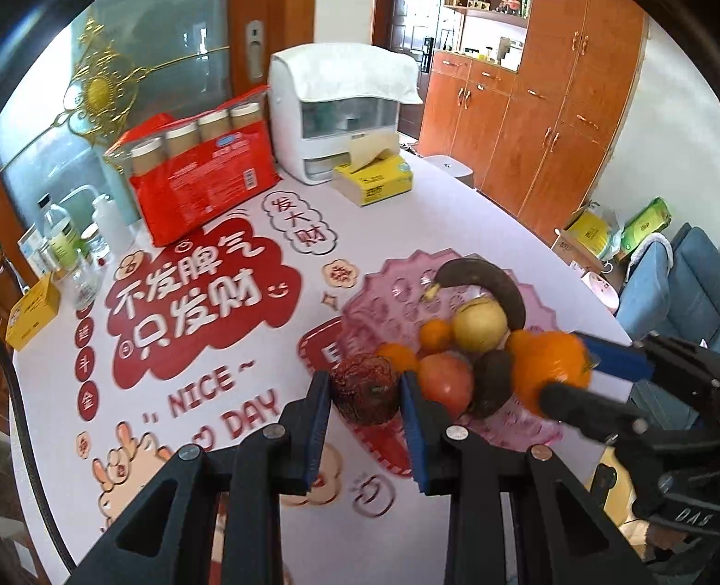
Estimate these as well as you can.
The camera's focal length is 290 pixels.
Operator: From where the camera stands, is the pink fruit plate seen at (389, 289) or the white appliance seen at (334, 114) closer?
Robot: The pink fruit plate is the nearer one.
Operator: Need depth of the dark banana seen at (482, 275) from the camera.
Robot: Roughly 12.9 in.
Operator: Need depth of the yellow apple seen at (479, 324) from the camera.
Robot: It's 11.3 in away.
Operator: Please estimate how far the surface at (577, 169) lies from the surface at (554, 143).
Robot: Approximately 8.1 in.
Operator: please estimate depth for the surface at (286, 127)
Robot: It's roughly 18.8 in from the lens.
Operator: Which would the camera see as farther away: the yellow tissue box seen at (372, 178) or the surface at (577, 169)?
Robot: It would be the surface at (577, 169).
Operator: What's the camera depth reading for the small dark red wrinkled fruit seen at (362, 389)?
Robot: 4.2 in, roughly.
